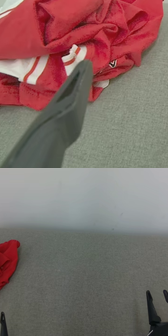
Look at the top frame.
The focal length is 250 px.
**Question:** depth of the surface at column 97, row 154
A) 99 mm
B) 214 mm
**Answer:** B

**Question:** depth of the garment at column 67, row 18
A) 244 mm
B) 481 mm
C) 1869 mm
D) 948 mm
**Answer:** A

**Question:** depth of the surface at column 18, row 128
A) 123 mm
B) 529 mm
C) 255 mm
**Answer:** C

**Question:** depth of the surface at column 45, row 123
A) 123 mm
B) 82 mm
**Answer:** B

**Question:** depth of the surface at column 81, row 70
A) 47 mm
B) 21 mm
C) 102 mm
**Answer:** C

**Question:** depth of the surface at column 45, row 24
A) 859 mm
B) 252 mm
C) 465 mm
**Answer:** B

